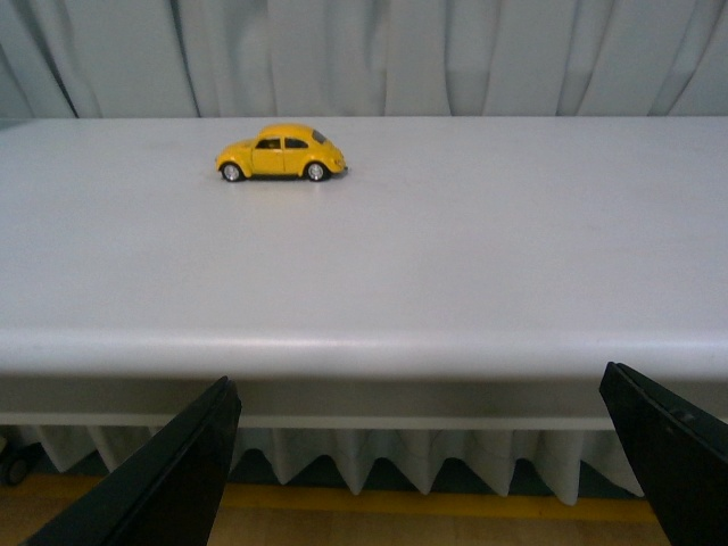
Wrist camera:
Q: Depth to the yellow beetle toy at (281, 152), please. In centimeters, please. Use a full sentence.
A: Measured from the camera, the yellow beetle toy at (281, 152) is 41.8 centimeters away.
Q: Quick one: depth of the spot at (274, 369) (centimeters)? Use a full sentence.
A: The camera's distance to the spot at (274, 369) comes out to 23.5 centimeters.
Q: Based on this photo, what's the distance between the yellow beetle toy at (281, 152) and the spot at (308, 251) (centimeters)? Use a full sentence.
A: The distance separating the yellow beetle toy at (281, 152) and the spot at (308, 251) is roughly 13.6 centimeters.
